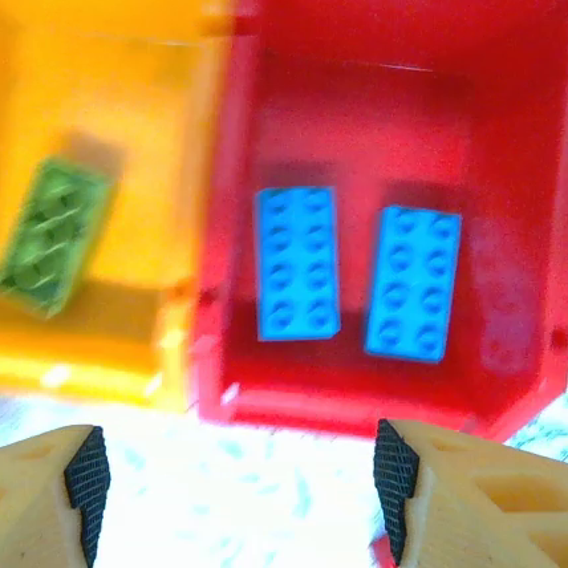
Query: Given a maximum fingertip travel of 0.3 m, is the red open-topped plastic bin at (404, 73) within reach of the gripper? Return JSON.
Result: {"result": true}
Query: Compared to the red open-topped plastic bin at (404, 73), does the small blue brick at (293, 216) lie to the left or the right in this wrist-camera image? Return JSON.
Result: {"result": "left"}
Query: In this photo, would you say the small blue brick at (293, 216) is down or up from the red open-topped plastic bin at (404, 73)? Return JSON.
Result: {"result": "down"}
